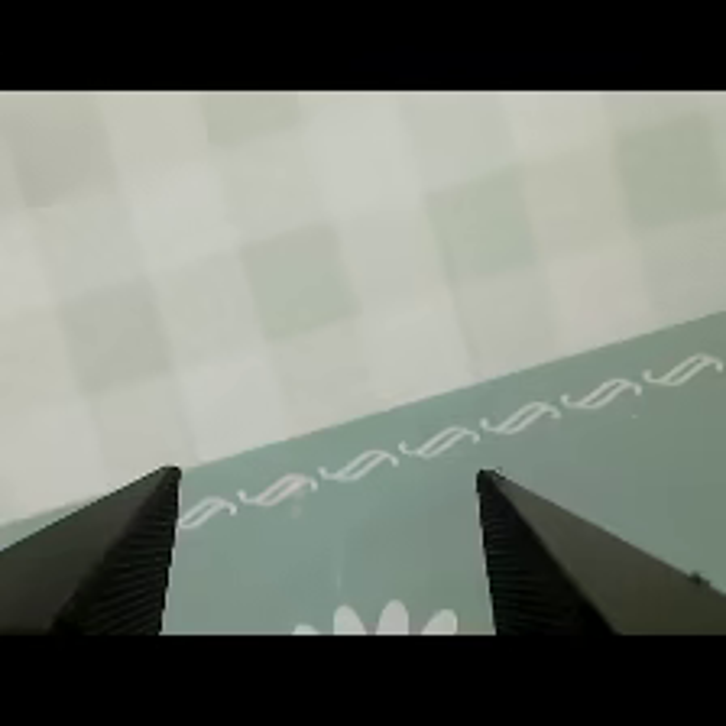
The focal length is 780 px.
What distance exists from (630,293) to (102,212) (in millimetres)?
213

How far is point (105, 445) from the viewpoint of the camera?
317 millimetres

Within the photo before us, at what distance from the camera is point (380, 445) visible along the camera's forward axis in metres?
0.318

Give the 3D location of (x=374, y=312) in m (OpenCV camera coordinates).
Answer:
(0.014, -0.025, 0.313)

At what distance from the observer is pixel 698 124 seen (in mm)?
305

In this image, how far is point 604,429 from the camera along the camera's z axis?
1.040ft

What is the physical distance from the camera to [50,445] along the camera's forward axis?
316 millimetres

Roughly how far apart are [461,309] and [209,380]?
10.6 centimetres

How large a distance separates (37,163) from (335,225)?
12.0cm

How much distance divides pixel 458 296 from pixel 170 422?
0.127 metres

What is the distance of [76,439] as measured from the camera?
1.038 feet

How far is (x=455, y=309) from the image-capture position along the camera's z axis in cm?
31.3

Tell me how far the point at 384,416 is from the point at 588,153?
13.2 centimetres

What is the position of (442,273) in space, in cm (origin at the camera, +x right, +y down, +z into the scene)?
(4.2, -4.1, 31.2)

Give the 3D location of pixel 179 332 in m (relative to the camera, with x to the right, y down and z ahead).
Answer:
(-0.064, -0.017, 0.313)

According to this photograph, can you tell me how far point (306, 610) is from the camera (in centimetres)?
32.0

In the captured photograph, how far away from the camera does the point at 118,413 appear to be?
1.035 ft
